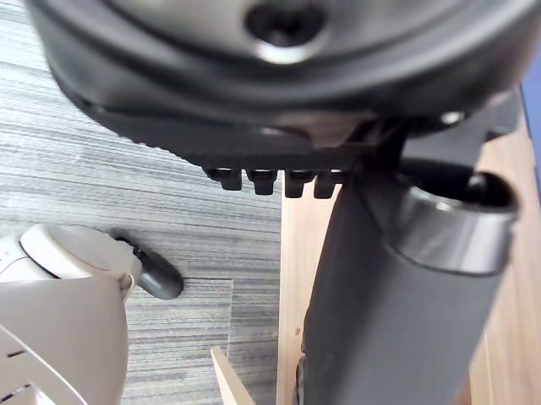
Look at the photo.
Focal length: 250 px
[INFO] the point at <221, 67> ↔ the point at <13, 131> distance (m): 0.685
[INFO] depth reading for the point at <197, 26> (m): 0.040
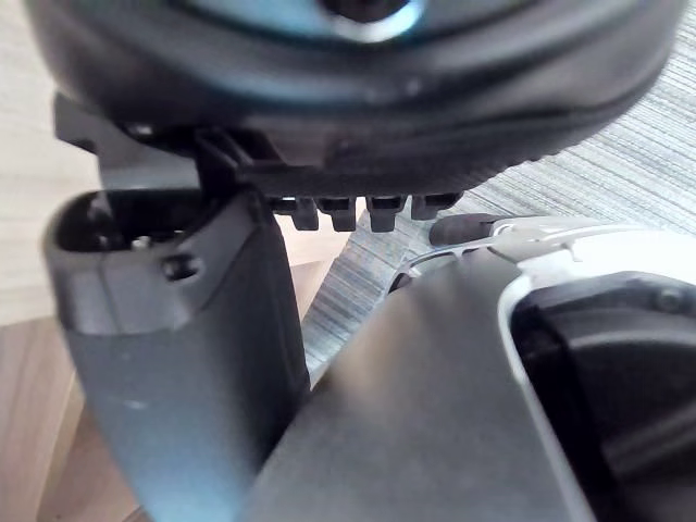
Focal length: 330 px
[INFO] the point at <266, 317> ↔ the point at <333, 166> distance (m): 0.032
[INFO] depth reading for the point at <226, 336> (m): 0.053
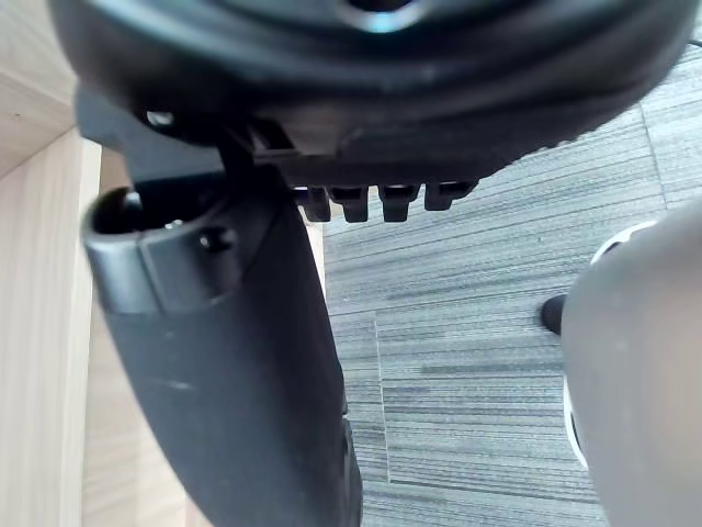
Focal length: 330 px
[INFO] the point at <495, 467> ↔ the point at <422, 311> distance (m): 0.273
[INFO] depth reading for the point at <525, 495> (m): 0.499
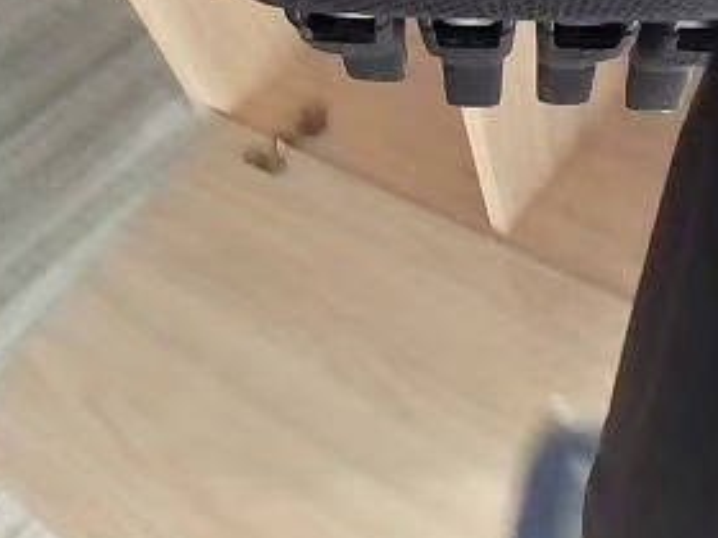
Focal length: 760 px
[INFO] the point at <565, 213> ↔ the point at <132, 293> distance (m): 0.470
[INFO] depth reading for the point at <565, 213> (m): 0.721
